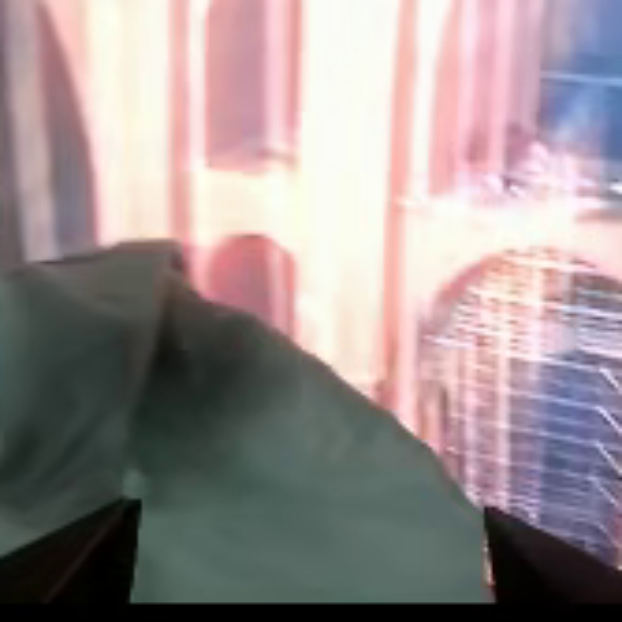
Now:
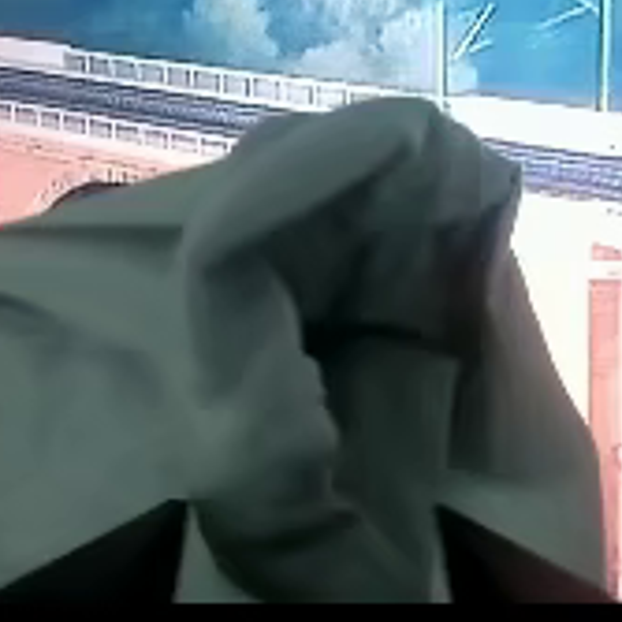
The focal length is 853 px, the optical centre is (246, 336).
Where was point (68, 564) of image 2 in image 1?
on the gripper
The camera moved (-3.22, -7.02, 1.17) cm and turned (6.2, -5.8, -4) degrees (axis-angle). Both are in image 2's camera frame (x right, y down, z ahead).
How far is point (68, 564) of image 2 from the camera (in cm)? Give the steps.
In image 1: it moves with the camera, so can't triangulate
Depth ≈ 12.3 cm
